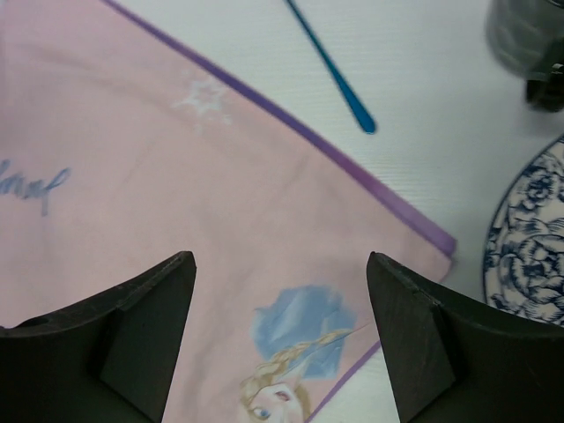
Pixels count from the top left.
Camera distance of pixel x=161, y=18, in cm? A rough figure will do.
34
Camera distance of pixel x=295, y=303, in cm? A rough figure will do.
28
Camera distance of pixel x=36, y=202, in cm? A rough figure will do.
39
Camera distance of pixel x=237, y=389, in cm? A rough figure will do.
30
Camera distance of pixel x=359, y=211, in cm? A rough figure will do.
27
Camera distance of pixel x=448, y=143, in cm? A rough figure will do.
25
